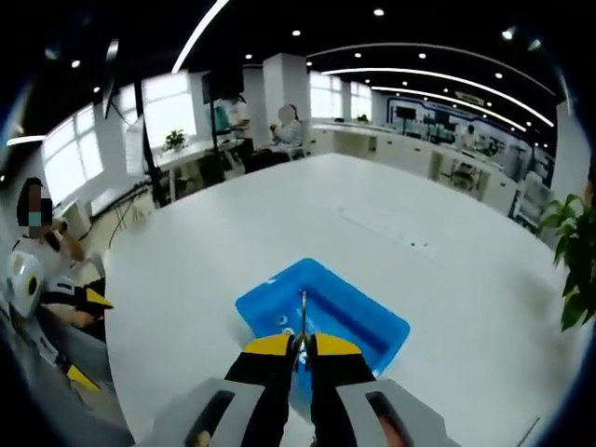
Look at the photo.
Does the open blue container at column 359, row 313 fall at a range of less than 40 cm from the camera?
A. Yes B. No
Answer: A.
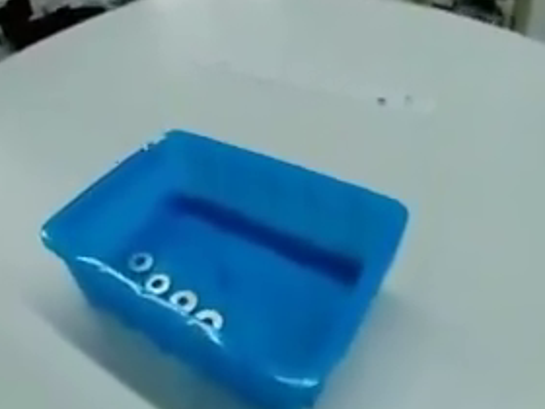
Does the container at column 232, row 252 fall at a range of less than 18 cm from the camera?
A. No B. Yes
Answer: A.
